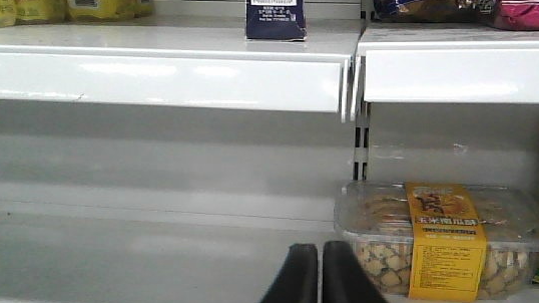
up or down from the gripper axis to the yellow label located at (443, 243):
down
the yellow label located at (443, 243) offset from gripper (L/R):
right by 13.2 cm
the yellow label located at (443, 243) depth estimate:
51.4 cm
